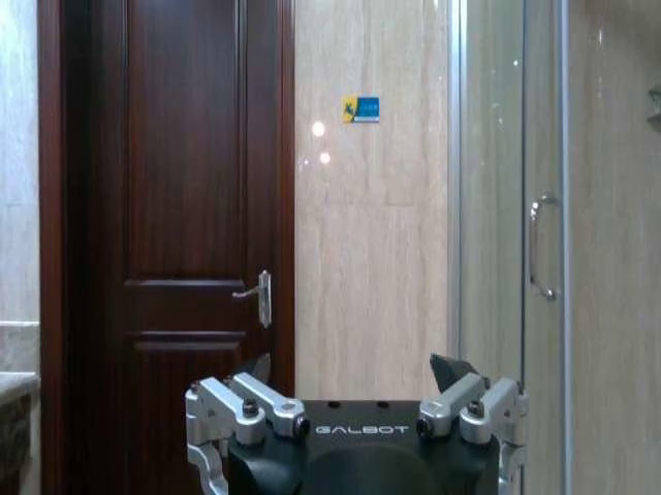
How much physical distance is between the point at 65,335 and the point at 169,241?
38.6 centimetres

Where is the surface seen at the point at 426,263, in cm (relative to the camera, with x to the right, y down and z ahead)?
(31.2, 2.1, 110.3)

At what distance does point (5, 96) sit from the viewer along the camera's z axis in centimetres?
109.2

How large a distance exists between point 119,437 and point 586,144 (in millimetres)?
1491

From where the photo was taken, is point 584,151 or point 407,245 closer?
point 584,151

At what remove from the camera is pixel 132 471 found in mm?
1162

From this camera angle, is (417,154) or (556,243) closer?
(556,243)

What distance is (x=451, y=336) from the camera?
1.068m

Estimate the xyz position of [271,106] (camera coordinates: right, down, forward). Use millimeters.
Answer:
(-221, -404, 1201)

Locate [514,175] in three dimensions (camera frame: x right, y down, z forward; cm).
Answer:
(41.2, -13.4, 74.2)

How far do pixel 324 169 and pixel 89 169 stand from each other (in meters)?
0.841

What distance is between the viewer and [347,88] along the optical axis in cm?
111.2

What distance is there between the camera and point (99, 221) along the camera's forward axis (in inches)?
46.30

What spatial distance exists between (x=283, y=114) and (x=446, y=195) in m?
0.578

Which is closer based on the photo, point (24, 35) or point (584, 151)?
point (584, 151)

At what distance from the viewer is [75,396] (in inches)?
43.59

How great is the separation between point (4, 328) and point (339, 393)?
1.084m

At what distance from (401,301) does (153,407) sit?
0.910 metres

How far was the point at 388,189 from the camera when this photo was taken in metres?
1.108

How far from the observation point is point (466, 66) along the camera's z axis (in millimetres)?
1076

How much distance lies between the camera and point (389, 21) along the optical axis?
3.666 feet
